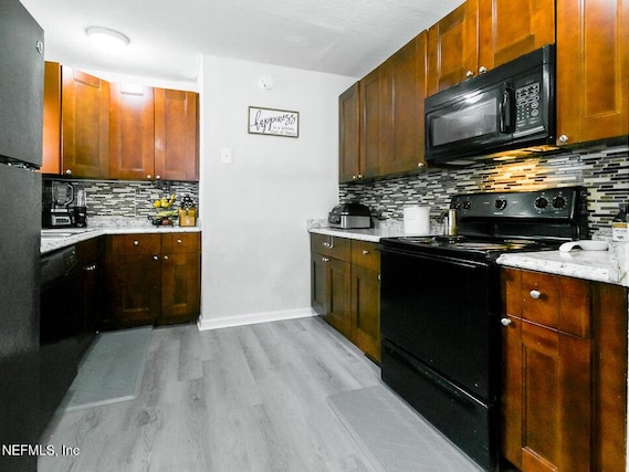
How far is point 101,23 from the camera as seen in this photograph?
2.42m

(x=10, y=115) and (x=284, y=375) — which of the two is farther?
(x=284, y=375)

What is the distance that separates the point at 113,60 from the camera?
9.83ft

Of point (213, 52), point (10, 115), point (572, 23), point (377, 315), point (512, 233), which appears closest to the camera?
point (10, 115)

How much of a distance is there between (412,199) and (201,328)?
2.11 m

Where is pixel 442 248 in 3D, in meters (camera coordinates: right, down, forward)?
(0.57, 0.05, 1.52)

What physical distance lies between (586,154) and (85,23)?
10.7ft

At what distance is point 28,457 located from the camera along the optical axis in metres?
0.93

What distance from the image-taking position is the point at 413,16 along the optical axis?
2.32 metres

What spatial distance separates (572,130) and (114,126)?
335 cm

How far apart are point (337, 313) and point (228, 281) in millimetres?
1032

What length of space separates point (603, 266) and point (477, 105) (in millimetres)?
1112

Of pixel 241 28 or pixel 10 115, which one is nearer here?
pixel 10 115

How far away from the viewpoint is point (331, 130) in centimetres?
336

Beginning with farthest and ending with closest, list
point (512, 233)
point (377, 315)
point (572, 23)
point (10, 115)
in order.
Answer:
point (377, 315), point (512, 233), point (572, 23), point (10, 115)

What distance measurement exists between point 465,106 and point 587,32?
0.57 metres

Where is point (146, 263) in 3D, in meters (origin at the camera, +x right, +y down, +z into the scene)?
(-1.45, 0.24, 2.87)

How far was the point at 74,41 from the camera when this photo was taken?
2.67 m

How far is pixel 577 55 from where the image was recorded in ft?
4.42

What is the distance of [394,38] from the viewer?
2.63 meters

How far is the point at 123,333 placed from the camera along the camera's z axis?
109 inches

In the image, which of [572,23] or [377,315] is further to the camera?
[377,315]

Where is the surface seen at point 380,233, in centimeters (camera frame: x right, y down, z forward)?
(53, -2, 269)
